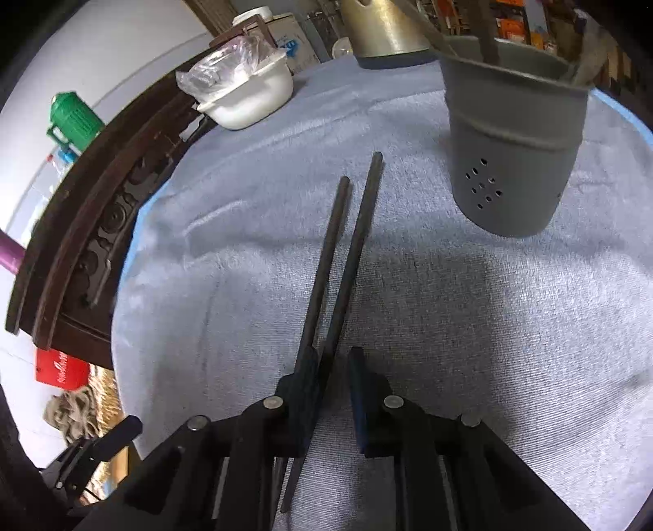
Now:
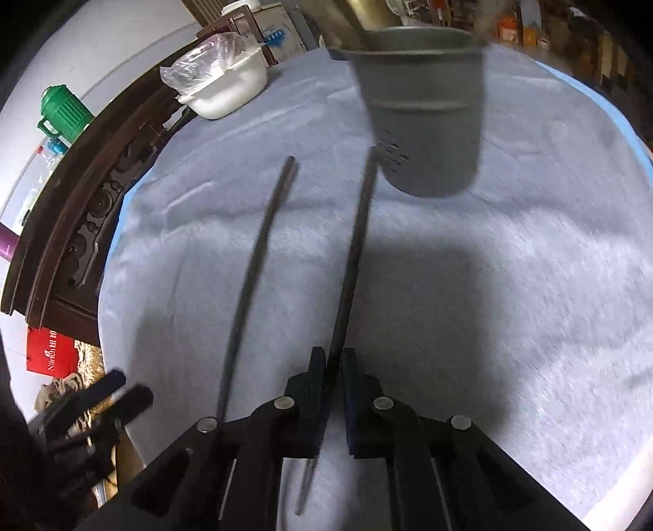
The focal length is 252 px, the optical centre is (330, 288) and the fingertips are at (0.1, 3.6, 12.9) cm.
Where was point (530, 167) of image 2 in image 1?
[593, 200]
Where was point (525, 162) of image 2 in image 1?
[588, 195]
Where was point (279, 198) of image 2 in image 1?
[339, 228]
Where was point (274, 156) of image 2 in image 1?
[317, 174]
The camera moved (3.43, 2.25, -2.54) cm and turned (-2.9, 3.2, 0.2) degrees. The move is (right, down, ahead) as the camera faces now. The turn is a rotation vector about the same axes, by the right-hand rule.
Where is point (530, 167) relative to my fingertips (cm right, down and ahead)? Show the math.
In image 1: (593, 200)
Lens distortion: too large to triangulate
Depth ≈ 13.0 cm
Right of the camera ≈ 15.4 cm
Down from the camera ≈ -9.3 cm
Offset = (right, down, depth) − fingertips = (15.4, -9.3, 13.0) − (0.1, 3.6, 12.9) = (15.3, -12.9, 0.1) cm
If I closed now, would that point be between the fingertips? no
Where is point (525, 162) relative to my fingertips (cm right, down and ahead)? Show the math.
In image 1: (588, 195)
Lens distortion: too large to triangulate
Depth ≈ 13.3 cm
Right of the camera ≈ 15.2 cm
Down from the camera ≈ -9.8 cm
Offset = (right, down, depth) − fingertips = (15.2, -9.8, 13.3) − (0.1, 3.6, 12.9) = (15.1, -13.4, 0.4) cm
If I closed now, would that point be between the fingertips? no
